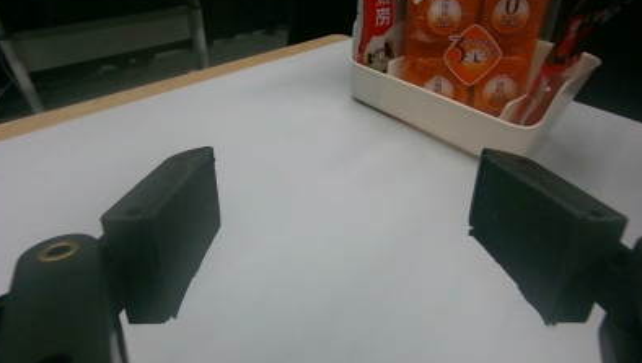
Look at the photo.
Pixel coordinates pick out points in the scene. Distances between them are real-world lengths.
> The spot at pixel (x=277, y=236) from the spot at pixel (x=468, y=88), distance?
approx 0.271 metres
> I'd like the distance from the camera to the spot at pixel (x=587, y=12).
Looks like 0.280 metres.
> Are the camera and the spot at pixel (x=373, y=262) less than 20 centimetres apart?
no
